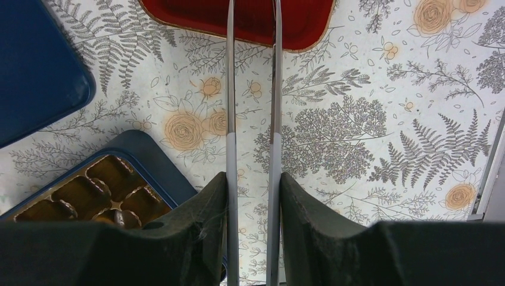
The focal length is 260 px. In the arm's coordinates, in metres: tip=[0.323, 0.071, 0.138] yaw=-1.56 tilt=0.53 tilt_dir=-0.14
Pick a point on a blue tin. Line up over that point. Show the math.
Blue tin: pixel (47, 87)
Spot straight below the gripper: (243, 120)
Error right in the picture: about -0.188 m
Error up in the picture: about 0.039 m
Picture right, in the arm's axes = (cos(yaw), sin(yaw)) = (cos(-1.56), sin(-1.56)) = (0.011, -1.000)
Picture up, in the arm's axes = (-sin(yaw), cos(yaw)) = (1.000, 0.011)
Move = error right * picture right + error up * picture up = -0.188 * (0.011, -1.000) + 0.039 * (1.000, 0.011) = (0.037, 0.188) m
Target = tip + move = (0.323, 0.071) + (0.037, 0.188) = (0.360, 0.259) m
Distance to move = sqrt(0.037^2 + 0.188^2) = 0.192 m
Lined up before the move (within 0.02 m)? 0.192 >= 0.02, so no
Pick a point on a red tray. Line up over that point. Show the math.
Red tray: pixel (195, 15)
Spot straight below the gripper: (243, 120)
Error right in the picture: about -0.042 m
Error up in the picture: about 0.101 m
Picture right, in the arm's axes = (cos(yaw), sin(yaw)) = (cos(-1.56), sin(-1.56)) = (0.011, -1.000)
Picture up, in the arm's axes = (-sin(yaw), cos(yaw)) = (1.000, 0.011)
Move = error right * picture right + error up * picture up = -0.042 * (0.011, -1.000) + 0.101 * (1.000, 0.011) = (0.101, 0.043) m
Target = tip + move = (0.323, 0.071) + (0.101, 0.043) = (0.424, 0.114) m
Distance to move = sqrt(0.101^2 + 0.043^2) = 0.110 m
Lined up before the move (within 0.02 m)? 0.110 >= 0.02, so no
